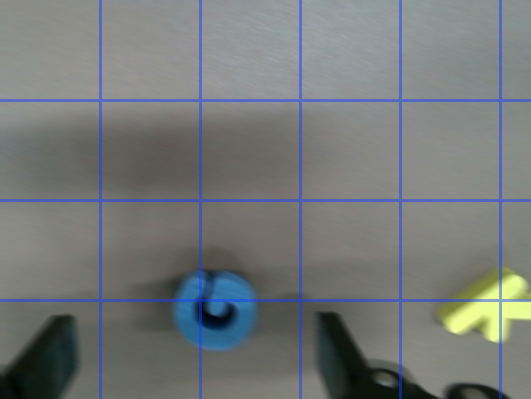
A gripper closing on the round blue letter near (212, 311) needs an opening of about 31 mm.
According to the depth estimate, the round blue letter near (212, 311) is 159 mm from the camera.
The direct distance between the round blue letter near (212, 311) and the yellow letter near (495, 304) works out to 108 mm.
